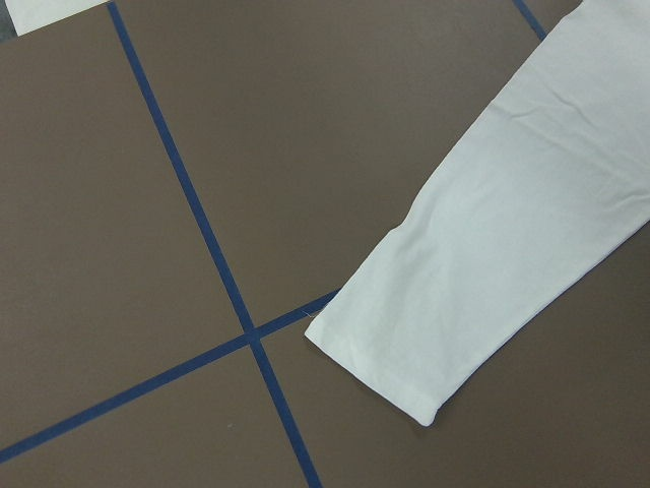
[request] how far away is pixel (197, 65) from the camera in this shot
A rough figure will do.
[reply] 19 inches
[request] What's the depth to pixel (442, 374)? A rough figure will do.
[reply] 16 inches
[request] Depth to pixel (195, 258), please. A rough figure will do.
[reply] 17 inches
[request] what's the real distance pixel (268, 411) to pixel (442, 374)
A rough figure will do.
[reply] 6 inches
[request] Tell me the distance from the viewpoint to pixel (607, 385). A rough figure will do.
[reply] 16 inches
